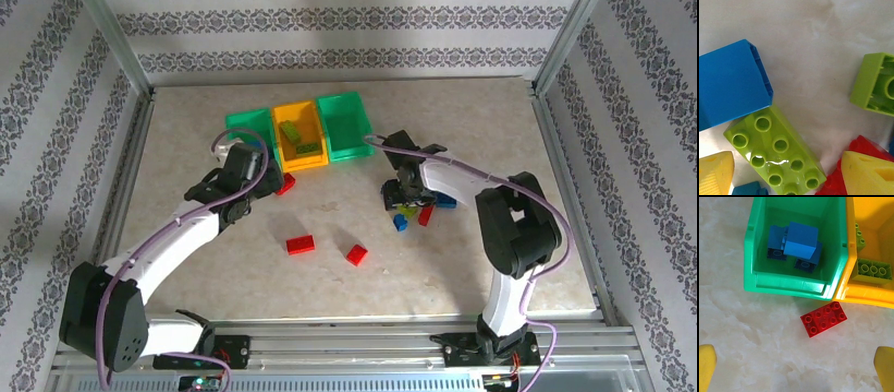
Q: Which gripper-frame move puts the fingers right at the blue brick located at <718, 83>? No need to be exact. Spell it out.
A: Three centimetres left, five centimetres up, zero centimetres back.
